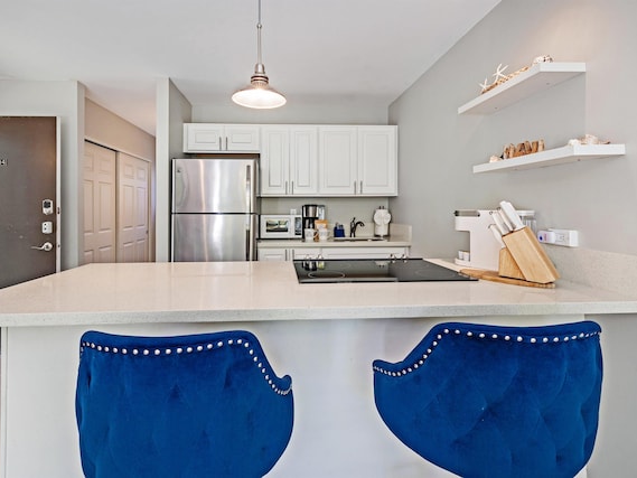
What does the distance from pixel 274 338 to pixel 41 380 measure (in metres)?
0.76

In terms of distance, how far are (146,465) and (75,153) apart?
11.4 feet

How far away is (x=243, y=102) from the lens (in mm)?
2217

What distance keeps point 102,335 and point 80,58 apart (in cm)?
304

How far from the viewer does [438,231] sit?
314 cm

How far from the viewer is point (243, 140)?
3.94m

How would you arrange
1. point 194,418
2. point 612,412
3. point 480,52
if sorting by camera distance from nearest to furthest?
1. point 194,418
2. point 612,412
3. point 480,52

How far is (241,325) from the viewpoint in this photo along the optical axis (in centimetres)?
136

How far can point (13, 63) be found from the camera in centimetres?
309

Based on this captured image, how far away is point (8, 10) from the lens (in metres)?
2.31

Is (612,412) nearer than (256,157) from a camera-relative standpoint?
Yes

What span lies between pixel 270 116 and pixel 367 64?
4.71 feet

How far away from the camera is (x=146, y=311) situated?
109 cm

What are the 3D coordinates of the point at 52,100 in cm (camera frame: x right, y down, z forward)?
(-238, -124, 349)

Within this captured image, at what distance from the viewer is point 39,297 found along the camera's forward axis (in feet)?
4.10

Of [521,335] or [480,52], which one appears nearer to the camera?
[521,335]

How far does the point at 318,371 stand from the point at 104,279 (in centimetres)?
94

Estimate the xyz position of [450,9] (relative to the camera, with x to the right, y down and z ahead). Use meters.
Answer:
(0.75, -1.31, 2.32)

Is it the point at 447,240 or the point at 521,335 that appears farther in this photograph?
the point at 447,240

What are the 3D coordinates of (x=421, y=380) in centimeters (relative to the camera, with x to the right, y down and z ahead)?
(24, 33, 96)

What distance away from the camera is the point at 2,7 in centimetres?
227

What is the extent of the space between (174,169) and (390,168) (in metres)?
2.08

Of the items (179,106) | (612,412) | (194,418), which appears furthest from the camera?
(179,106)
